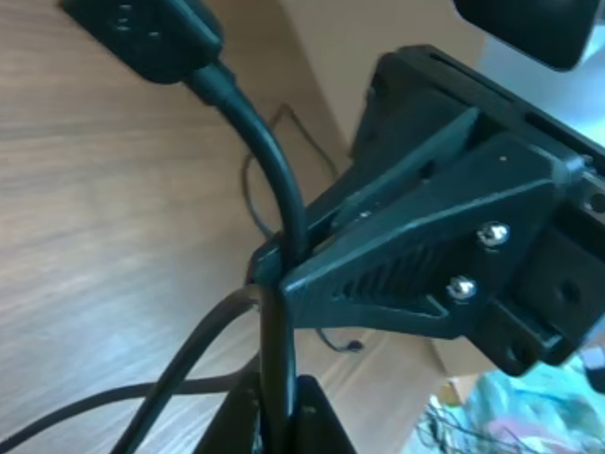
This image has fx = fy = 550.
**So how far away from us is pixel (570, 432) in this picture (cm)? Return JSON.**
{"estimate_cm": 236.3}

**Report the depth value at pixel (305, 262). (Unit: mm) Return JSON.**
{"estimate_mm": 130}

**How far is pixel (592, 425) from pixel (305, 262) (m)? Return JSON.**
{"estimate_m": 2.596}

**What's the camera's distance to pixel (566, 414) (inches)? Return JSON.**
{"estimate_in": 93.1}

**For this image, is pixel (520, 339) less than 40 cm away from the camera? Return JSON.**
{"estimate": true}

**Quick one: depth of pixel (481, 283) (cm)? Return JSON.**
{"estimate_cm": 16.4}

